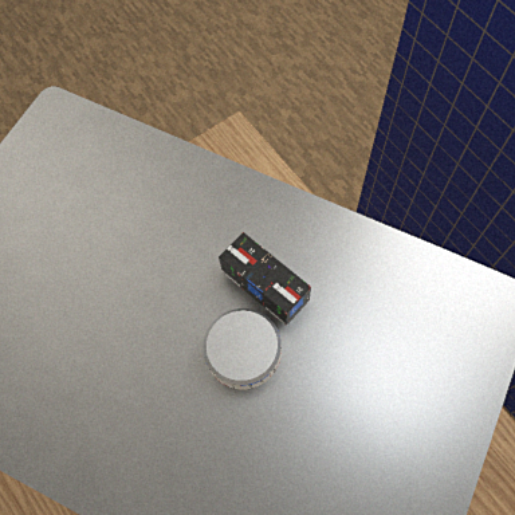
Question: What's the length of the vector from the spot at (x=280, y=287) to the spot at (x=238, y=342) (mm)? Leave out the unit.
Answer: 76

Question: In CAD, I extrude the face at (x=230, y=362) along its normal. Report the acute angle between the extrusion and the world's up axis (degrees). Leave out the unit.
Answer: 0

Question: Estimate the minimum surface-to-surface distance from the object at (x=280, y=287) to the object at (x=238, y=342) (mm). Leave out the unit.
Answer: 12

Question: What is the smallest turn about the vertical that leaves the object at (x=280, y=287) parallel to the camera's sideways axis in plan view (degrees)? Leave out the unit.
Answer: 42

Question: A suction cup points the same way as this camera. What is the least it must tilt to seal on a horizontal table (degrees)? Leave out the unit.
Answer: 23

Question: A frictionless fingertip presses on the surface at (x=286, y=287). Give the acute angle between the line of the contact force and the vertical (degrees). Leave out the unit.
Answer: 0

